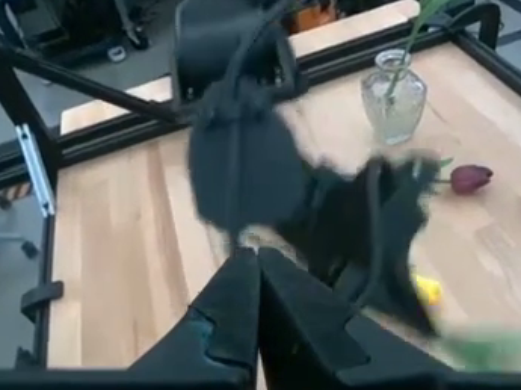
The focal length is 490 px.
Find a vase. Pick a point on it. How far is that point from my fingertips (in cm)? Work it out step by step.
Where the fingertips would meet: pixel (261, 264), depth ≈ 10.9 cm
Vase: pixel (394, 105), depth ≈ 65.4 cm
Forward = object depth - fingertip depth = 65.4 - 10.9 = 54.5 cm
Right of the fingertips ≈ 23.3 cm
Down from the fingertips ≈ -12.1 cm
Total distance = sqrt(forward^2 + right^2 + down^2) = sqrt(54.5^2 + 23.3^2 + (-12.1)^2) = 60.5 cm
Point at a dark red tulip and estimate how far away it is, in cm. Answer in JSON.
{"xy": [471, 177], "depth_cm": 59.2}
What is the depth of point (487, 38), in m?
0.84
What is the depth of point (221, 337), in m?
0.07
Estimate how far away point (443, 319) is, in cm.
50.6
